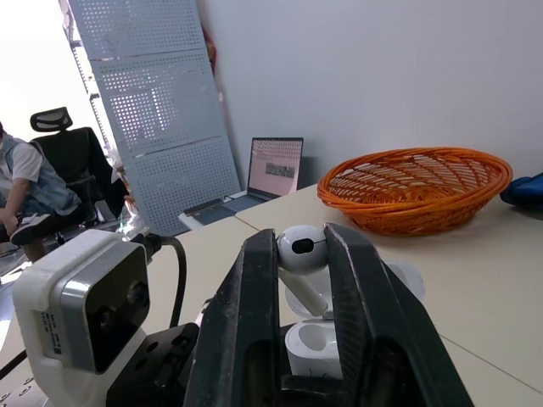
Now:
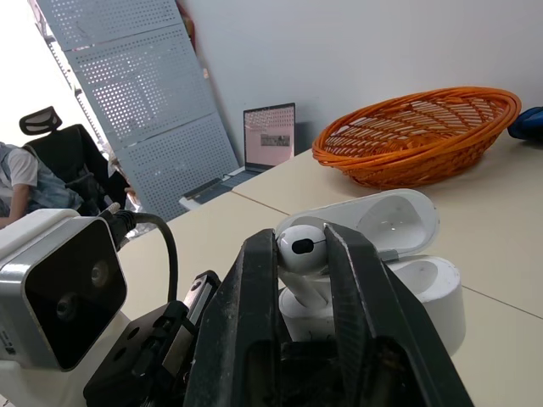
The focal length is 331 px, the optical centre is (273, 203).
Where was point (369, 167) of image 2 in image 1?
[369, 213]
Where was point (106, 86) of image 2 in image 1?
[124, 97]
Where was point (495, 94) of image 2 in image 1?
[490, 160]
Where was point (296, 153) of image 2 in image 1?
[299, 187]
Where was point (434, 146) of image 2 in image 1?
[431, 202]
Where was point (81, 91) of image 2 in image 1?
[98, 97]
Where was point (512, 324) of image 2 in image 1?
[487, 379]
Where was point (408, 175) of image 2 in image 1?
[404, 225]
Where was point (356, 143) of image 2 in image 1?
[359, 187]
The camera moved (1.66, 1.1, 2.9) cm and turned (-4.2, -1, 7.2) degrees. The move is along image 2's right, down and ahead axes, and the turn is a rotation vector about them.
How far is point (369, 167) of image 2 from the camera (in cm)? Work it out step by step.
Match in image 1: (369, 213)
Lens distortion: small
Corrected for the turn = (369, 213) rotated by (4.2, 1, -7.2) degrees = (374, 176)
Disparity in y = 176 - 167 = 9 px, too small to triangulate
Depth by eye ≈ 44.6 cm
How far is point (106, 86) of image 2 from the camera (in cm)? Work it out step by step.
Match in image 1: (124, 97)
Lens distortion: small
Corrected for the turn = (124, 97) rotated by (4.2, 1, -7.2) degrees = (114, 90)
Disparity in x = 114 - 106 = 8 px, too small to triangulate
Depth by eye ≈ 137.2 cm
